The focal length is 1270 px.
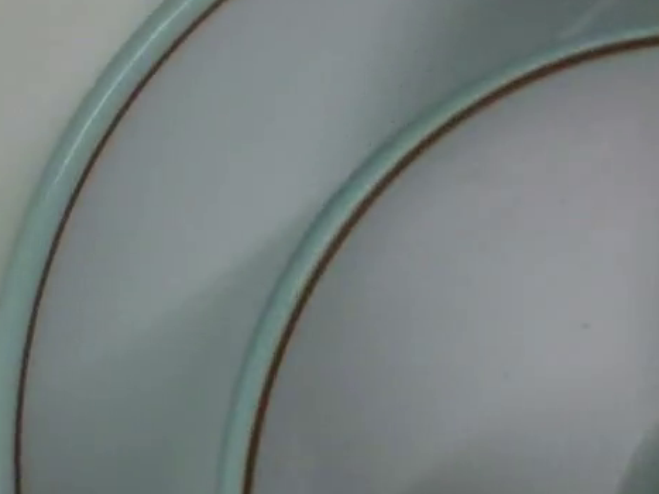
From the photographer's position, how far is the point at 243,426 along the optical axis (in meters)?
0.201

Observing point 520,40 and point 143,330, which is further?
point 520,40

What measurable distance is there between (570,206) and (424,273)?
2.8 cm

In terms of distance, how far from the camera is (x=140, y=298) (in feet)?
0.646

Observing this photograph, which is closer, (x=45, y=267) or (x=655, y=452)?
(x=45, y=267)

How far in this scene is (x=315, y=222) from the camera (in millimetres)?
206

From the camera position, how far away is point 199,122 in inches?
7.91

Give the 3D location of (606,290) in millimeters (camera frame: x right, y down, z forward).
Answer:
(46, 7, 221)

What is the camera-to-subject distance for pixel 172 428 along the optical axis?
0.648 ft

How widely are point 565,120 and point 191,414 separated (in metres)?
0.079

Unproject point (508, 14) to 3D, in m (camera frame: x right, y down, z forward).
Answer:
(0.029, -0.038, 0.217)

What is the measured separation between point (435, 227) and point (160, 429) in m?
0.056

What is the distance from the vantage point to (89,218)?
0.642 feet

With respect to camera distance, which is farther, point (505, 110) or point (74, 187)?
point (505, 110)

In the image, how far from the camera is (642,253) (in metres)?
0.223

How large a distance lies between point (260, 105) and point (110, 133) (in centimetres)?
2.4

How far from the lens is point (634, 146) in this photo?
8.74 inches

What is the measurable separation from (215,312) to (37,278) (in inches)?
1.12

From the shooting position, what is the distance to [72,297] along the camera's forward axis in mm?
195

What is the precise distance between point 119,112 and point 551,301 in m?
0.079

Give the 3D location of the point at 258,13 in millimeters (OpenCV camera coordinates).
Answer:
(-11, -37, 203)
